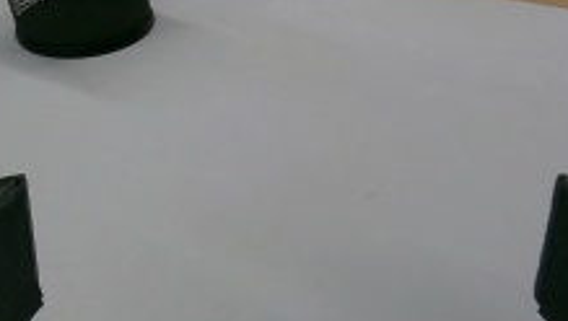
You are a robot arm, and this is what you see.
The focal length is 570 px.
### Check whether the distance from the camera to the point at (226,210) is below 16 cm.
No.

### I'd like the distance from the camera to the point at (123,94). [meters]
Close to 0.277 m.

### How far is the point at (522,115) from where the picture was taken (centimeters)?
27.2 cm from the camera.

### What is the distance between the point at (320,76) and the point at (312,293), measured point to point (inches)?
~5.5 in

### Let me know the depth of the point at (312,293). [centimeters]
The depth is 18.7 cm.

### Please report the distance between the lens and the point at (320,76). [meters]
Looks like 0.295 m.

